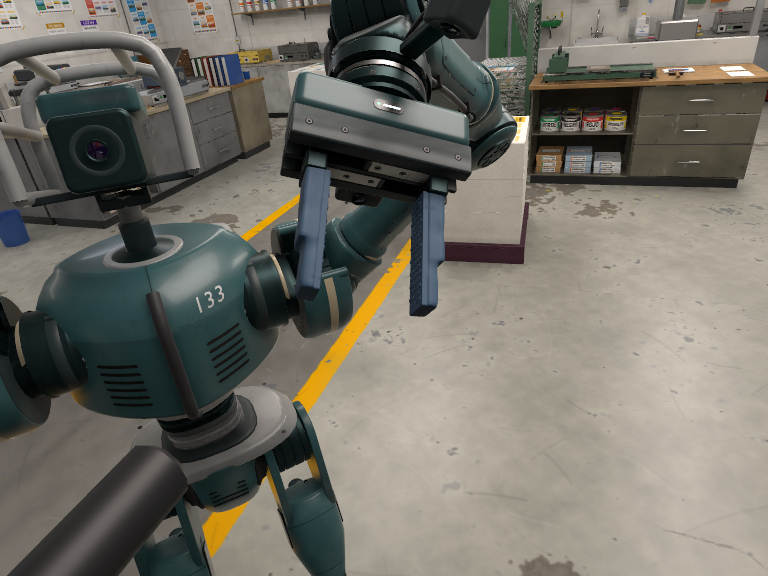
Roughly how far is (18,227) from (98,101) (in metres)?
4.789

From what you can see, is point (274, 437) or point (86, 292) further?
point (274, 437)

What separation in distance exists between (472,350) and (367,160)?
2359 mm

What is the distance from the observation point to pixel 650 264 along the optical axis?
10.437 ft

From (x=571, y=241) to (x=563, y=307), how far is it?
88.6 cm

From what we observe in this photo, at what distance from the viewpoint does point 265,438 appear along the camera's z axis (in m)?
0.902

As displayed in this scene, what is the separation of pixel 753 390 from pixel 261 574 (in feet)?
6.866

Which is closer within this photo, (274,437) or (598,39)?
(274,437)

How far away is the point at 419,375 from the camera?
2451 mm

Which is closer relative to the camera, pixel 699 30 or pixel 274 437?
pixel 274 437

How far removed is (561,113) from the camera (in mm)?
4848

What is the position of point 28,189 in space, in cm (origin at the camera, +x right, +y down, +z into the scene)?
(-326.3, -90.4, 468.4)

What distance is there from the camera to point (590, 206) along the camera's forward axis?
4.075 meters

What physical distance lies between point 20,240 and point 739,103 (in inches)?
233.33

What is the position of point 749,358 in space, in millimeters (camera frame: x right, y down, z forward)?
(1680, 324, 2346)

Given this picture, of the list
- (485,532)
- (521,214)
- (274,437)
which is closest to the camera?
(274,437)

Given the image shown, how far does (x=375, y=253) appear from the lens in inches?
28.53

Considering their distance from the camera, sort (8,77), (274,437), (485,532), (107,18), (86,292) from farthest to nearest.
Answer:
(107,18)
(8,77)
(485,532)
(274,437)
(86,292)

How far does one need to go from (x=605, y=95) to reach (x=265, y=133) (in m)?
4.120

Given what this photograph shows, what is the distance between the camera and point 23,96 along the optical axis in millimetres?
647

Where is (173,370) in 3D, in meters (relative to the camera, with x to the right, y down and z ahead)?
(-0.257, 0.101, 0.624)

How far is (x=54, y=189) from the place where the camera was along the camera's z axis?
26.54 inches

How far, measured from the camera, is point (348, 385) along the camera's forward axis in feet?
7.984
